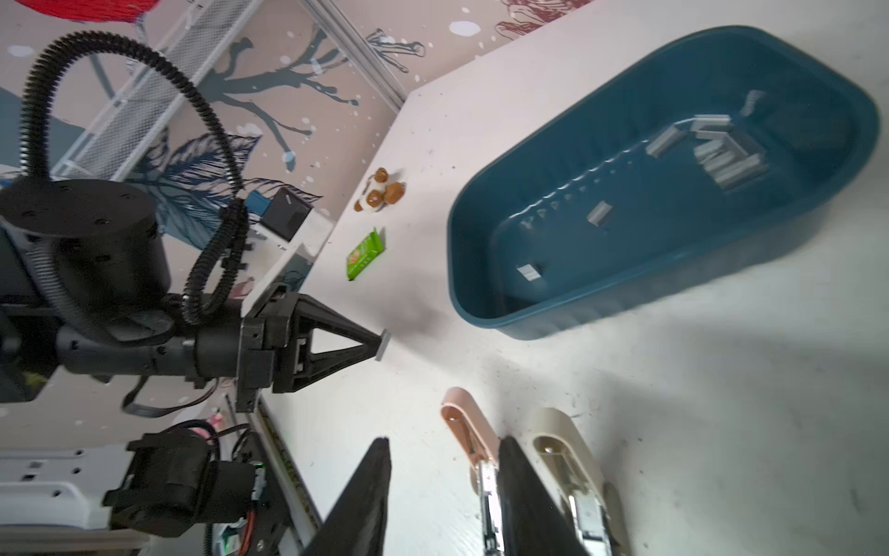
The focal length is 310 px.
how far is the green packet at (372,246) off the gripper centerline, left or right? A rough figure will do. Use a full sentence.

Laterally, the green packet at (372,246) lies away from the gripper tips by 0.11 metres left.

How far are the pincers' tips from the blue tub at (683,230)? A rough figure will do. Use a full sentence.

The distance separating the blue tub at (683,230) from the fingertips is 0.23 metres.

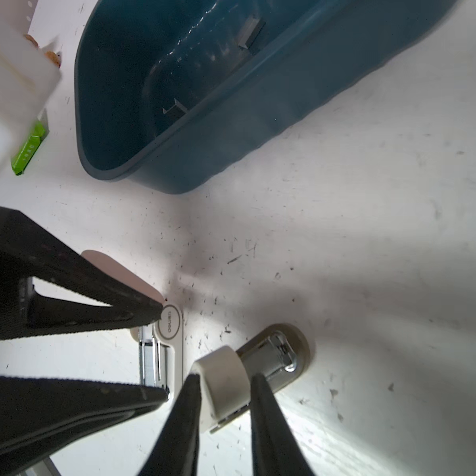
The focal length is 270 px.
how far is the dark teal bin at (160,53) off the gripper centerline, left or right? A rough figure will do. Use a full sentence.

Laterally, the dark teal bin at (160,53) lies away from the gripper tips by 0.05 metres left.

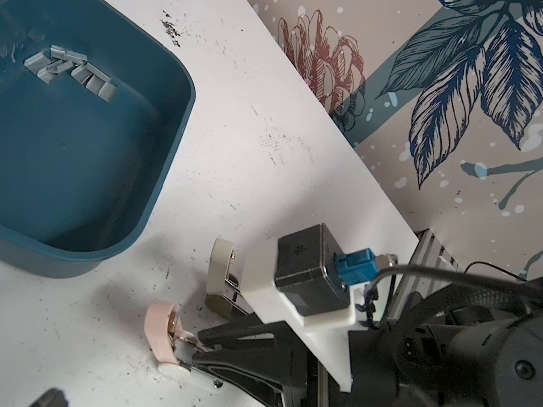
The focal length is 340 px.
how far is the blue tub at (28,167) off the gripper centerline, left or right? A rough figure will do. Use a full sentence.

Laterally, the blue tub at (28,167) lies away from the gripper tips by 0.16 metres left.

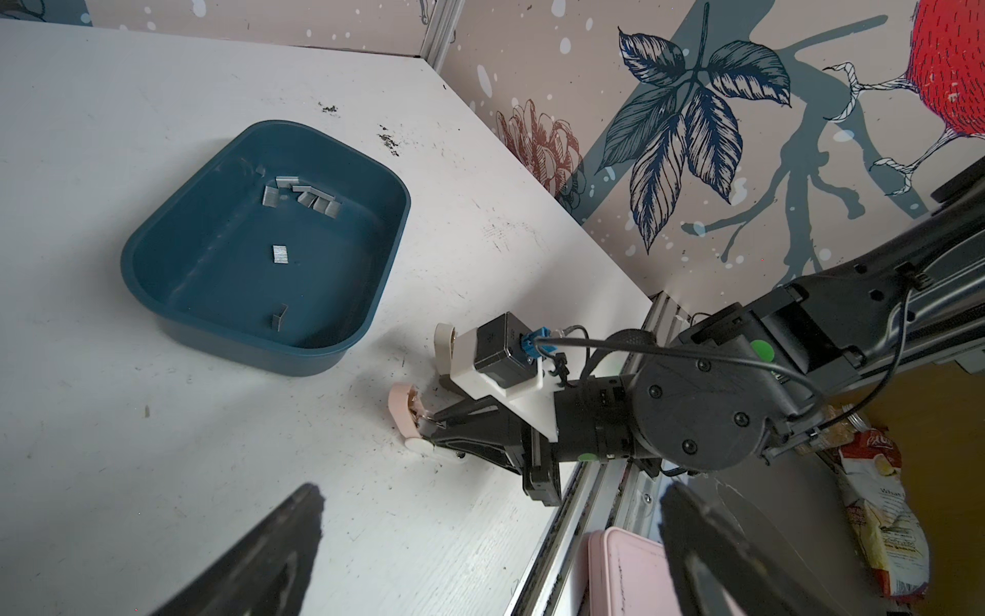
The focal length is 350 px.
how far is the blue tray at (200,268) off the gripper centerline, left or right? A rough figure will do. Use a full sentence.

Laterally, the blue tray at (200,268) lies away from the gripper tips by 0.25 metres left.

